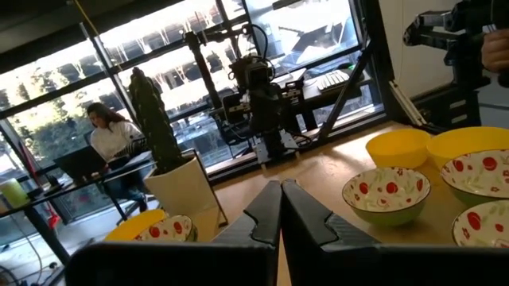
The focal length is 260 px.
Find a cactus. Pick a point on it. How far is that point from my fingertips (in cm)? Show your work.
Where the fingertips would meet: at (280, 190), depth ≈ 11.0 cm
Cactus: at (153, 118), depth ≈ 58.4 cm
Forward = object depth - fingertip depth = 58.4 - 11.0 = 47.4 cm
Right of the fingertips ≈ -24.6 cm
Down from the fingertips ≈ -8.0 cm
Distance = √(forward² + right² + down²) = √(47.4² + (-24.6)² + (-8.0)²) = 54.0 cm
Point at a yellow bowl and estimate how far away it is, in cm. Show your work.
Position in the image: (409, 140)
Opposite edges: (366, 148), (425, 148)
Size in the image = 425 - 366 = 59 px
Physical size ≈ 11.2 cm
Depth = focal length × physical size / size in the image = 260 × 11.2 / 59 = 49.4 cm
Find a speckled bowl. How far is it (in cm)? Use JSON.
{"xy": [474, 173], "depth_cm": 37.4}
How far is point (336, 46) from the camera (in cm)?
324.7
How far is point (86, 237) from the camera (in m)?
2.86
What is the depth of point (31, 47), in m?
3.01
